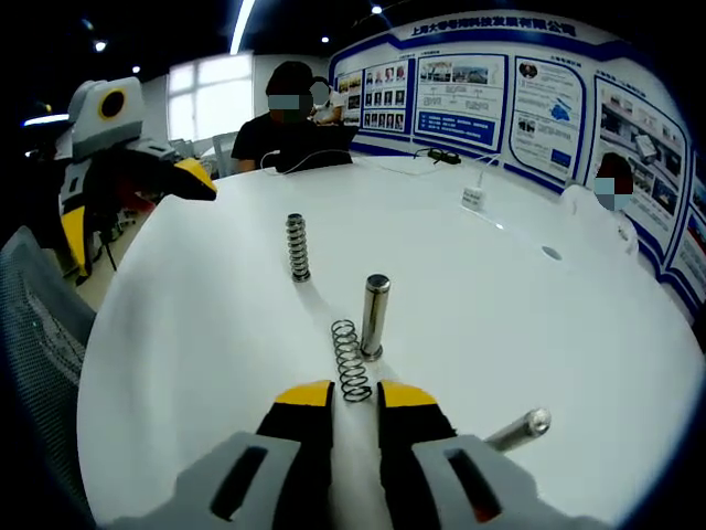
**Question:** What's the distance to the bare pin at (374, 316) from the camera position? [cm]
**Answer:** About 11.5 cm from the camera.

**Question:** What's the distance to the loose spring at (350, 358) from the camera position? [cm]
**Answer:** About 13.6 cm from the camera.

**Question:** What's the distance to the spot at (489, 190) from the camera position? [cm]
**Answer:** About 53.0 cm from the camera.

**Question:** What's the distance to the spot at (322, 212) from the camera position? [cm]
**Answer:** About 32.0 cm from the camera.

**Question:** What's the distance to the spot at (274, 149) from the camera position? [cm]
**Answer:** About 84.2 cm from the camera.

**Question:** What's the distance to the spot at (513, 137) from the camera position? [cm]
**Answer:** About 142.0 cm from the camera.

